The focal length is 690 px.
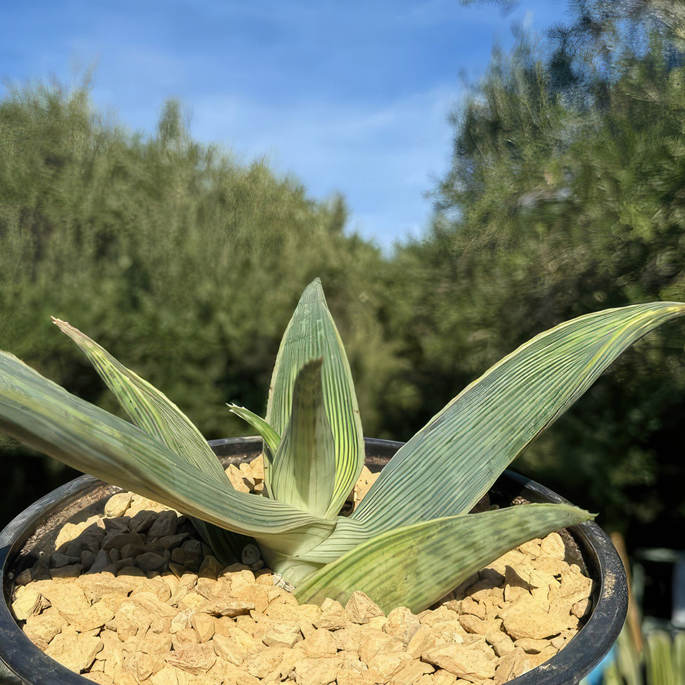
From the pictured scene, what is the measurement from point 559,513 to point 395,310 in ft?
2.77

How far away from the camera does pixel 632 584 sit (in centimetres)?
155

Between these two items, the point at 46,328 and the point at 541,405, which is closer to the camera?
the point at 541,405

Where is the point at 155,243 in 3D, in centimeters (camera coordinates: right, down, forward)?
(-38, -20, 139)

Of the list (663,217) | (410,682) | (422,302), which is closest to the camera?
(410,682)

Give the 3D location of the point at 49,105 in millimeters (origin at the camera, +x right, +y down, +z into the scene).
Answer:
(-626, -507, 1467)

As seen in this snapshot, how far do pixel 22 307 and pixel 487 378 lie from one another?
1053mm

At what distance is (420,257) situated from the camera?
4.20ft

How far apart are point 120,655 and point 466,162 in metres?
1.02

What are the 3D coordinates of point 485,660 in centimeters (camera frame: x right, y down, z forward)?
(11, 25, 55)

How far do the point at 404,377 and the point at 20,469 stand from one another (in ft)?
3.01

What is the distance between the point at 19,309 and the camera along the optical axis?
1.38 meters

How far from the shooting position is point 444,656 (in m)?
0.54

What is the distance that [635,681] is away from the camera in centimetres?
141

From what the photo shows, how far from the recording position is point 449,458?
0.65 m

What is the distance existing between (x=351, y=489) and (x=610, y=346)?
29 centimetres

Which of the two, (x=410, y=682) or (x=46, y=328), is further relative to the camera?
(x=46, y=328)

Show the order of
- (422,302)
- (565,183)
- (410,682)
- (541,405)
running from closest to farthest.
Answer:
1. (410,682)
2. (541,405)
3. (565,183)
4. (422,302)

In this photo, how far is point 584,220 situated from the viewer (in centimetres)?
97

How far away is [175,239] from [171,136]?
0.76ft

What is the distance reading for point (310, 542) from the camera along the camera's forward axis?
62 cm

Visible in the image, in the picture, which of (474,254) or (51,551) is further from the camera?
(474,254)

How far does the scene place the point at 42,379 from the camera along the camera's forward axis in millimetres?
435
